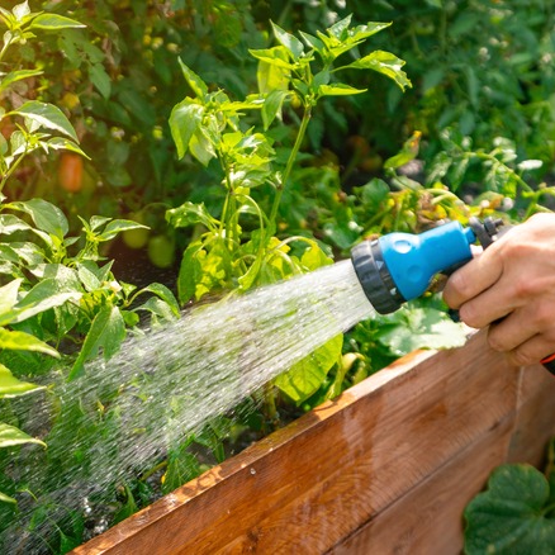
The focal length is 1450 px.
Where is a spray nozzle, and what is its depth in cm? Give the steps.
Location: (416, 260)
Edge pixels: (360, 284), (501, 223)
Span in pixels = √((501 - 360)² + (284 - 223)²) = 154 px
Actual span ≈ 9.5 cm
Depth = focal length · actual span / span in pixels = 1450 · 9.5 / 154 = 89.4 cm
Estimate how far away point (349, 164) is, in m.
1.52
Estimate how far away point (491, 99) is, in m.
1.48
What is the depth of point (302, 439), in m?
0.95
